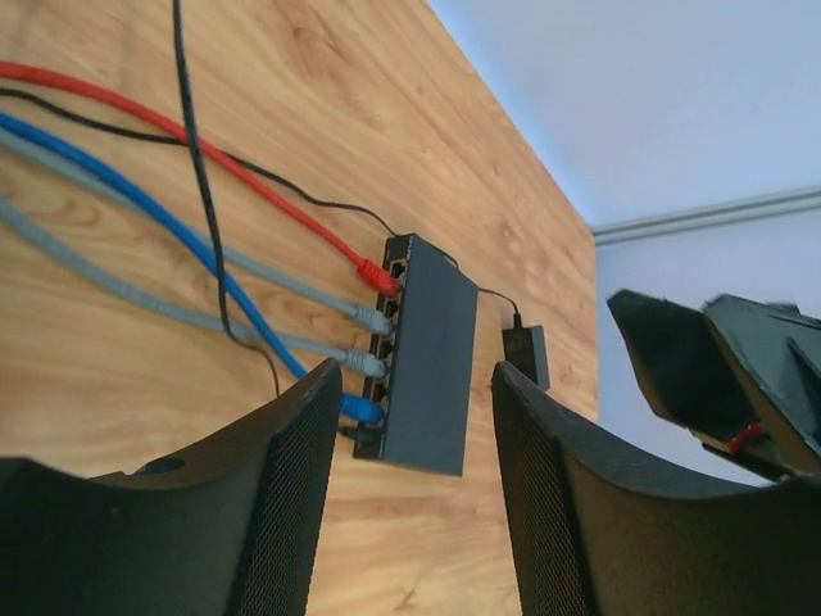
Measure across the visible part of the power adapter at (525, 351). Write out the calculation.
Physical span ≈ 4.3 cm
Edges: (504, 354), (545, 350)
Apparent span = sqrt((545 - 504)^2 + (354 - 350)^2) = 41 px
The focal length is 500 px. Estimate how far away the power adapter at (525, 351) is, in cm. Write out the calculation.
Distance from the camera = focal length * physical span / apparent span = 500 * 4.3 / 41 = 52.4 cm
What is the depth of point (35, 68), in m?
0.184
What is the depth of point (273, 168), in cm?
28.6
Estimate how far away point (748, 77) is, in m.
0.533
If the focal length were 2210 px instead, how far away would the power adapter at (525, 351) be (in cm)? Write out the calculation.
Distance from the camera = focal length * physical span / apparent span = 2210 * 4.3 / 41 = 231.8 cm
